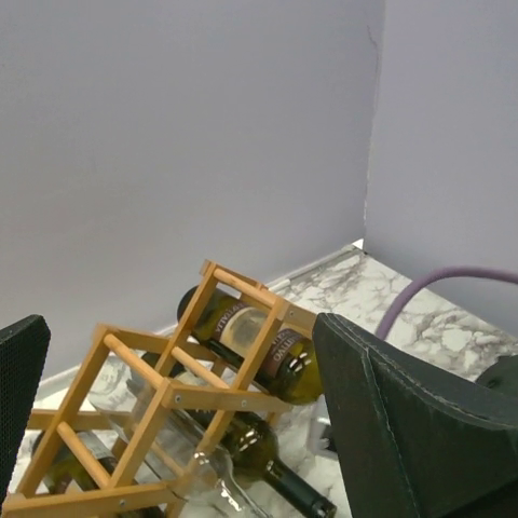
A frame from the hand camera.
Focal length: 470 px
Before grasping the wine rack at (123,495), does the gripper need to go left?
yes

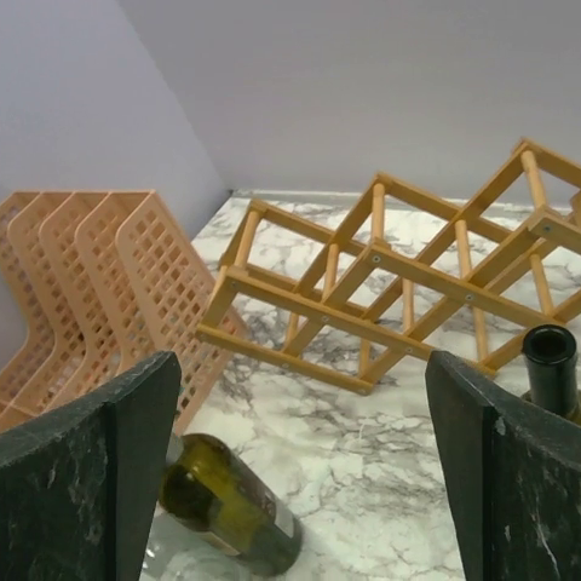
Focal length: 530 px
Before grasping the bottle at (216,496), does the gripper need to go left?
yes

